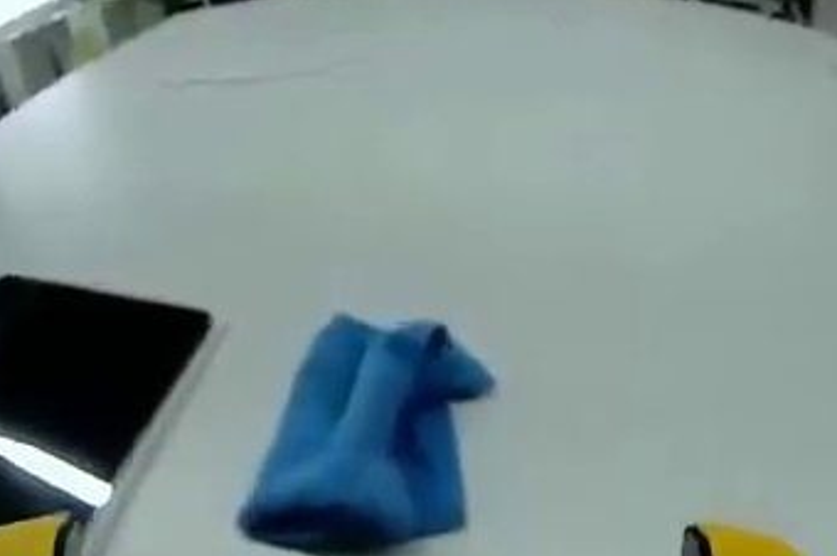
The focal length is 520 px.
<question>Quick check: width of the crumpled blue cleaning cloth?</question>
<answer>0.071 metres</answer>
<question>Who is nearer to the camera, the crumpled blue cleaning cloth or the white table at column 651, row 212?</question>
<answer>the crumpled blue cleaning cloth</answer>
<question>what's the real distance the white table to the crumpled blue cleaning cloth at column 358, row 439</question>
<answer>0.238 metres</answer>
